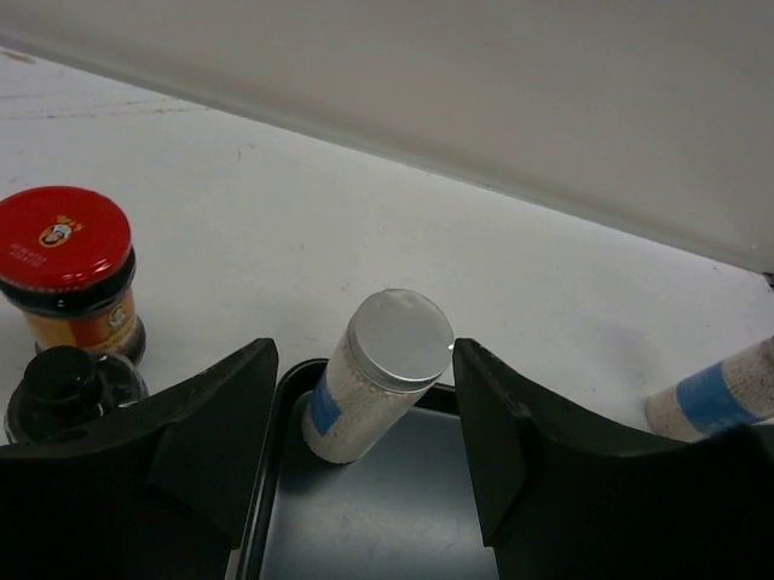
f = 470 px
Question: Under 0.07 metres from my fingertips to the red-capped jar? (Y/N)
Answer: N.

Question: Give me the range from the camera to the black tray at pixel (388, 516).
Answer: 0.34 metres.

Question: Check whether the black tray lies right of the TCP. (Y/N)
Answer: Y.

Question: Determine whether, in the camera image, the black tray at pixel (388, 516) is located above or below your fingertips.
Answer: Below.

